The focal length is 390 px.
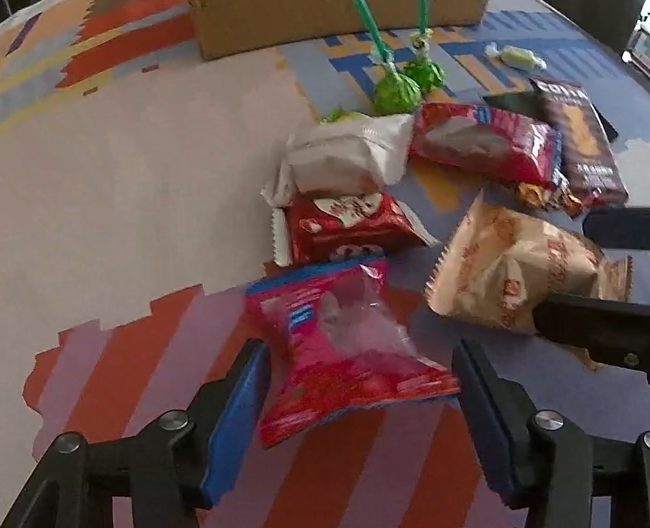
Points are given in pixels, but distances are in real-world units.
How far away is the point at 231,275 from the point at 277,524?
0.099 meters

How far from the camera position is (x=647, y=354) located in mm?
73

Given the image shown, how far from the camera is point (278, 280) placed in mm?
146

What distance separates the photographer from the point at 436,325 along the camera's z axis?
14.6 centimetres

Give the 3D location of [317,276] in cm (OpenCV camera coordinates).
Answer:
(-0.3, 0.4, 13.6)

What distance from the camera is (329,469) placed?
121mm

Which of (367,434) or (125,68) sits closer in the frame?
(367,434)

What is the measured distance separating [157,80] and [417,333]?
231mm

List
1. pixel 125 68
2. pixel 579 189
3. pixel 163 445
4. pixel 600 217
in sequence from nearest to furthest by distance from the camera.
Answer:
pixel 163 445, pixel 600 217, pixel 579 189, pixel 125 68

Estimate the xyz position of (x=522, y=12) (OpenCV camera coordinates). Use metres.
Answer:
(0.193, -0.254, 0.291)

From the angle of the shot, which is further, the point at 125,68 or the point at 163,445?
the point at 125,68

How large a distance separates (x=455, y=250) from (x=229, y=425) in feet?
0.328

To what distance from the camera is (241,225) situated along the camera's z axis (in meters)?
0.169

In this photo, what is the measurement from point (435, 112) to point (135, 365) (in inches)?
7.48

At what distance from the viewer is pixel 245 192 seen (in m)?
0.178

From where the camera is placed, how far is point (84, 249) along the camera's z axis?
16.4 centimetres

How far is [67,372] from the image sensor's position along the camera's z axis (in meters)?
0.136

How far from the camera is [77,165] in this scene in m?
0.192

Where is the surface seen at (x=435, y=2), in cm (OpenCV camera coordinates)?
(8.0, -19.8, 23.4)

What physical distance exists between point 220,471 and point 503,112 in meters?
0.200

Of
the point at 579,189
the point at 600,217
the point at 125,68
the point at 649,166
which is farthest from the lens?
the point at 125,68

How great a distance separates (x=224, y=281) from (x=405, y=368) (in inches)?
3.42

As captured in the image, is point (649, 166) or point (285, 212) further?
point (649, 166)
